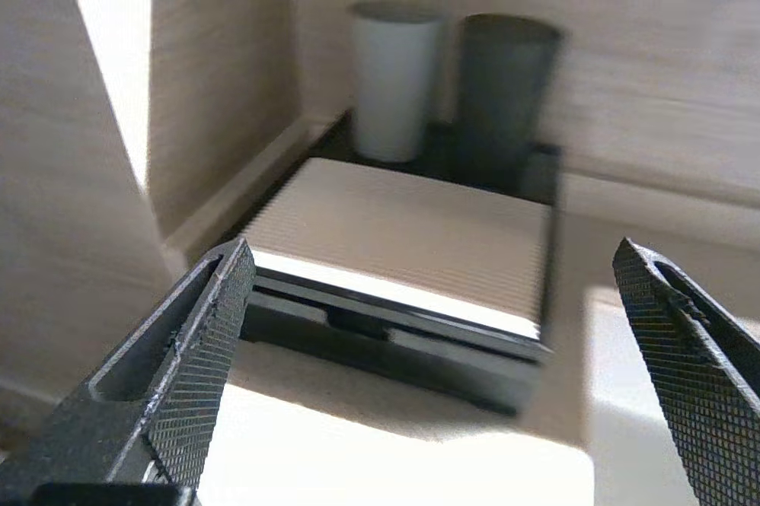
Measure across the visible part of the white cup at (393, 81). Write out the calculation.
True size ≈ 6.1 cm
Edges: (356, 81), (434, 81)
Size in pixels = 434 − 356 = 78 px
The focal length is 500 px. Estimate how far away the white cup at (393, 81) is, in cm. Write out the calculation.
Distance from the camera = focal length × true size ÷ size in pixels = 500 × 6.1 ÷ 78 = 39.1 cm
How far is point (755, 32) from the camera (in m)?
0.385
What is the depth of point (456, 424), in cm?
31.1
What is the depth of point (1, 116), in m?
0.318
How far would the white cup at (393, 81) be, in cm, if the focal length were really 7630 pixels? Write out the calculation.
Distance from the camera = focal length × true size ÷ size in pixels = 7630 × 6.1 ÷ 78 = 596.7 cm
